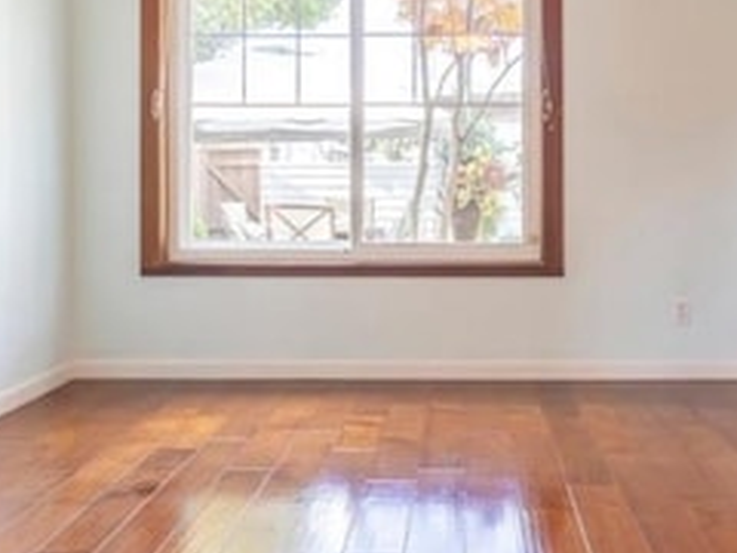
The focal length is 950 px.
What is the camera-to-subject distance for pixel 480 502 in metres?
2.80

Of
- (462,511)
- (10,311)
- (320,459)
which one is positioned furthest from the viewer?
(10,311)

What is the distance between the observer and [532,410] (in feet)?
12.7

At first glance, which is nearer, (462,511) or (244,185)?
(462,511)

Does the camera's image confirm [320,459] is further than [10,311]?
No

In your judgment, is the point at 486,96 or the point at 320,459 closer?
the point at 320,459

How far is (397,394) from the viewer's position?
4164 millimetres

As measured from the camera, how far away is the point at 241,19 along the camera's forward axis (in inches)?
178

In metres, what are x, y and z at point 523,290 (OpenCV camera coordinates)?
(0.73, 0.06, 4.38)

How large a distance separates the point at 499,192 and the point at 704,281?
1034mm

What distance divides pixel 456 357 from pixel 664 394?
37.5 inches

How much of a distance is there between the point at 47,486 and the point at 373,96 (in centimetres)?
228

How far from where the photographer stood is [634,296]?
14.2 ft

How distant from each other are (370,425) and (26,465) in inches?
47.1

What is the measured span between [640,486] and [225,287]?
89.6 inches

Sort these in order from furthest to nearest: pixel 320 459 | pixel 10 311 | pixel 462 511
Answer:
1. pixel 10 311
2. pixel 320 459
3. pixel 462 511

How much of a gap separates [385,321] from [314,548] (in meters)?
2.04

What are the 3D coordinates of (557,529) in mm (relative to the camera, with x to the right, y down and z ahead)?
(511, 669, 2567)

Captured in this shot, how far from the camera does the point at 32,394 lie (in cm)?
421

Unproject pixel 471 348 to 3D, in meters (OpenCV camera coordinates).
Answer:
(0.49, 0.33, 4.43)

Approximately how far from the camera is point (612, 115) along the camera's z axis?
428 cm

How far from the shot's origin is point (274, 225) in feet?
15.0

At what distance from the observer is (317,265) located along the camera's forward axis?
4483 millimetres
